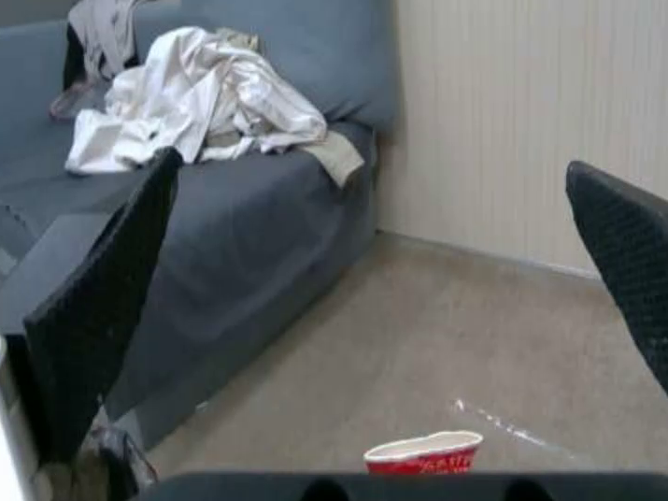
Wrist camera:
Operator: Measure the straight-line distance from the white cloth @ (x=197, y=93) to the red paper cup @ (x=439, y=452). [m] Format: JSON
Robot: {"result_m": 0.733}
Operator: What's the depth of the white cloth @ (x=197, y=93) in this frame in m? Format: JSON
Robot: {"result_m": 1.003}
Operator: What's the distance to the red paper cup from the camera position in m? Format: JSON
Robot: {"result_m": 0.584}
